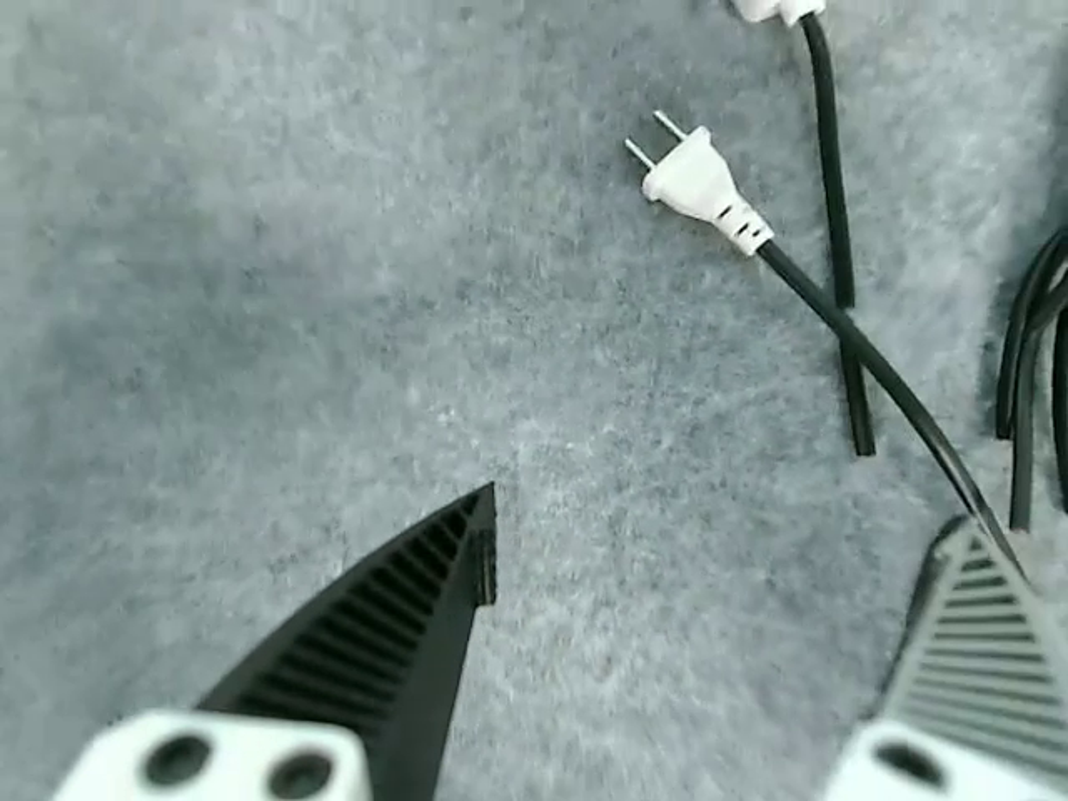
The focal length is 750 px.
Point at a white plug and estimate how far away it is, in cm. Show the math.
Position in the image: (691, 182)
Edges: (668, 206), (728, 167)
Span in pixels = sqrt((728 - 668)^2 + (206 - 167)^2) = 72 px
Actual span: about 2.0 cm
Distance = focal length * actual span / span in pixels = 750 * 2.0 / 72 = 20.8 cm
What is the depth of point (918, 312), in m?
0.22
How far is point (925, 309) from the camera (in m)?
0.22
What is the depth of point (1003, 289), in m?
0.22
